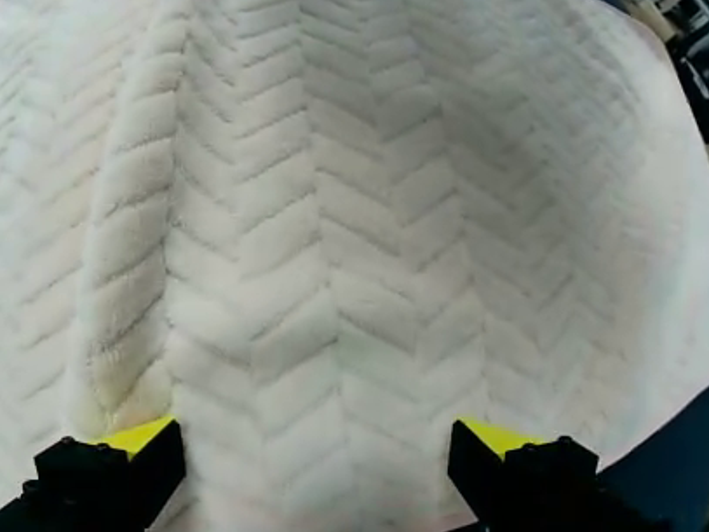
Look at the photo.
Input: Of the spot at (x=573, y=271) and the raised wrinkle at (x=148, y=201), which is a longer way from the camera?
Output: spot at (x=573, y=271)
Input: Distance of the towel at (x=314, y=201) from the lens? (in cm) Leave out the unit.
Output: 11.2
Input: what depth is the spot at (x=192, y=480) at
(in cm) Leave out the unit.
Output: 8.8
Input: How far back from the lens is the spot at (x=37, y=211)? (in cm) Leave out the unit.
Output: 8.9
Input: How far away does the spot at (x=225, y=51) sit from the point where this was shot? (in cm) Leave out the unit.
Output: 11.3
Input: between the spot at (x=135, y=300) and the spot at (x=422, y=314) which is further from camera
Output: spot at (x=422, y=314)
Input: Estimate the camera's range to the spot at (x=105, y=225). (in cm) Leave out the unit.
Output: 9.1
